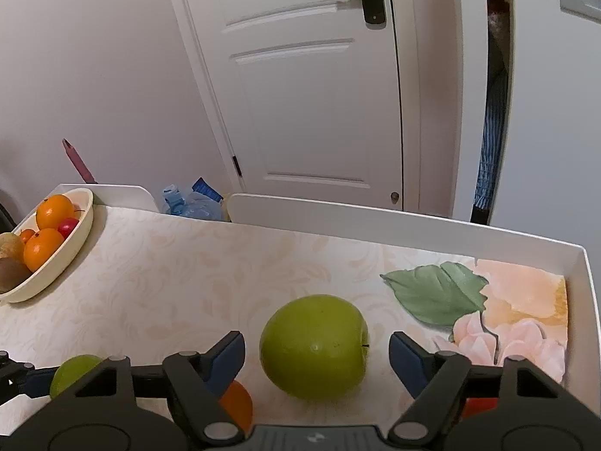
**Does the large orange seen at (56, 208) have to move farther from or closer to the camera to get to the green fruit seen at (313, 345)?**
closer

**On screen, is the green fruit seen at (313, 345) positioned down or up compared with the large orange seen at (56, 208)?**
down

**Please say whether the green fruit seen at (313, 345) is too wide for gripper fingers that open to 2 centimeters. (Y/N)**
Y

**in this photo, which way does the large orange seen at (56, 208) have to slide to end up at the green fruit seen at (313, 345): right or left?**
right

